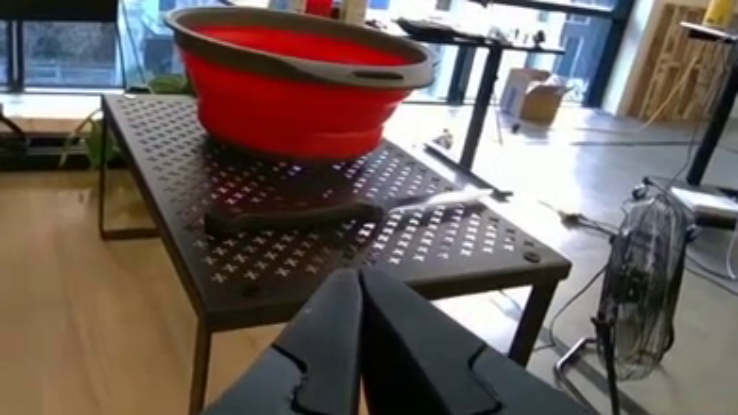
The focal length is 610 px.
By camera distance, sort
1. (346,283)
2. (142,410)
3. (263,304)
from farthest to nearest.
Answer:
(142,410) > (263,304) > (346,283)

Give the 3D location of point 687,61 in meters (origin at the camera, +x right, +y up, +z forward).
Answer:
(2.670, 1.241, 5.392)

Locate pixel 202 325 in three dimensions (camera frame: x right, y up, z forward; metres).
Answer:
(-0.073, -0.052, 0.265)

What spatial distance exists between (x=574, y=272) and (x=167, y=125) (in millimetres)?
2372

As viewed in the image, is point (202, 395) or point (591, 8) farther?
point (591, 8)

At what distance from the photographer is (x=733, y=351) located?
2290 millimetres

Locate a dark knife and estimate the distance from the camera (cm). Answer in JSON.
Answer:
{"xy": [335, 210], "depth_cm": 35.1}

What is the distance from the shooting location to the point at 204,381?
274 mm

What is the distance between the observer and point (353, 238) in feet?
1.12

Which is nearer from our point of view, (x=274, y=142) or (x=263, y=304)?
(x=263, y=304)

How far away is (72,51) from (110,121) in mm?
3292

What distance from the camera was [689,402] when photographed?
196.2cm

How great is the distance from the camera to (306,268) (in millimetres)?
302

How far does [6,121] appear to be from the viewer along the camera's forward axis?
694mm

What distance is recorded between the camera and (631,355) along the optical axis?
1.89 m

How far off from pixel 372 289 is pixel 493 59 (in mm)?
3186

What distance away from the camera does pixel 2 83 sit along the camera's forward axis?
10.585 feet

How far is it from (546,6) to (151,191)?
495.1 centimetres
